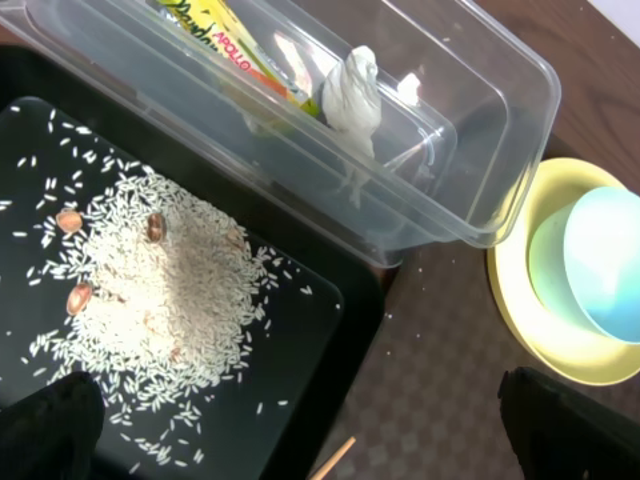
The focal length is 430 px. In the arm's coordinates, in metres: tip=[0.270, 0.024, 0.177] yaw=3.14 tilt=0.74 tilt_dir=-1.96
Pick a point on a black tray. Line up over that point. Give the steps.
Black tray: at (3, 74)
Going straight down, the gripper lands at: (199, 358)
Error right in the image ≈ -0.125 m
Error up in the image ≈ 0.164 m
Image right, in the arm's axes = (cos(yaw), sin(yaw)) = (cos(3.14), sin(3.14)) = (-1.000, 0.002)
Image up, in the arm's axes = (-sin(yaw), cos(yaw)) = (-0.002, -1.000)
Move = error right × image right + error up × image up = -0.125 × (-1.000, 0.002) + 0.164 × (-0.002, -1.000) = (0.125, -0.164) m
Target = tip + move = (0.270, 0.024) + (0.125, -0.164) = (0.395, -0.140) m
Distance to move = √(0.125² + (-0.164)²) = 0.206 m
Already lined up (within 0.02 m)? 0.206 ≥ 0.02, so no
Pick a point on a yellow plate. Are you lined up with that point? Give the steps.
Yellow plate: at (586, 355)
Going straight down, the gripper lands at: (199, 358)
Error right in the image ≈ 0.314 m
Error up in the image ≈ 0.000 m
Image right, in the arm's axes = (cos(yaw), sin(yaw)) = (cos(3.14), sin(3.14)) = (-1.000, 0.002)
Image up, in the arm's axes = (-sin(yaw), cos(yaw)) = (-0.002, -1.000)
Move = error right × image right + error up × image up = 0.314 × (-1.000, 0.002) + 0.000 × (-0.002, -1.000) = (-0.314, 0.001) m
Target = tip + move = (0.270, 0.024) + (-0.314, 0.001) = (-0.044, 0.025) m
Distance to move = √((-0.314)² + 0.001²) = 0.314 m
Lined up (within 0.02 m)? 0.314 ≥ 0.02, so no
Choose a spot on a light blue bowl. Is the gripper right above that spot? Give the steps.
Light blue bowl: at (604, 262)
Going straight down, the gripper lands at: (199, 358)
Error right in the image ≈ 0.340 m
Error up in the image ≈ 0.079 m
Image right, in the arm's axes = (cos(yaw), sin(yaw)) = (cos(3.14), sin(3.14)) = (-1.000, 0.002)
Image up, in the arm's axes = (-sin(yaw), cos(yaw)) = (-0.002, -1.000)
Move = error right × image right + error up × image up = 0.340 × (-1.000, 0.002) + 0.079 × (-0.002, -1.000) = (-0.340, -0.078) m
Target = tip + move = (0.270, 0.024) + (-0.340, -0.078) = (-0.070, -0.054) m
Distance to move = √((-0.340)² + (-0.078)²) = 0.349 m
Lined up (within 0.02 m)? 0.349 ≥ 0.02, so no
